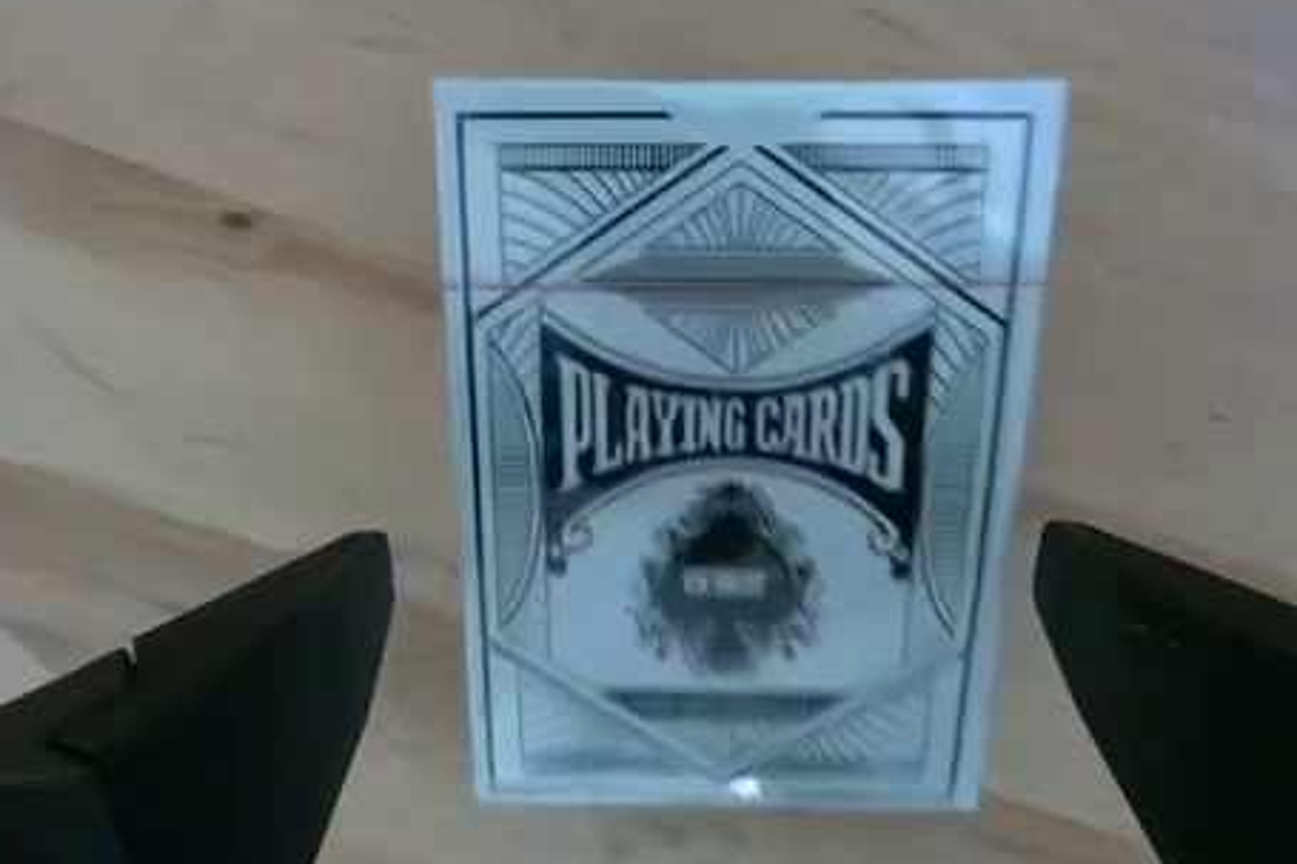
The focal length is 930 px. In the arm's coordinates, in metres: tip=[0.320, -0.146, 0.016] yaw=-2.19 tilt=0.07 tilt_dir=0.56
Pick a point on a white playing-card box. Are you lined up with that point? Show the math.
White playing-card box: at (745, 443)
Going straight down, the gripper lands at: (708, 554)
Gap right in the picture ~ 0.004 m
Gap up in the picture ~ 0.015 m
Picture right, in the arm's axes = (cos(yaw), sin(yaw)) = (cos(-2.19), sin(-2.19)) = (-0.580, -0.814)
Picture up, in the arm's axes = (-sin(yaw), cos(yaw)) = (0.814, -0.580)
Move = gap right * picture right + gap up * picture up = 0.004 * (-0.580, -0.814) + 0.015 * (0.814, -0.580) = (0.010, -0.012) m
New position = tip + move = (0.320, -0.146) + (0.010, -0.012) = (0.330, -0.158) m
Distance to move = sqrt(0.010**2 + (-0.012)**2) = 0.016 m
Lined up (within 0.02 m)? 0.016 < 0.02, so yes
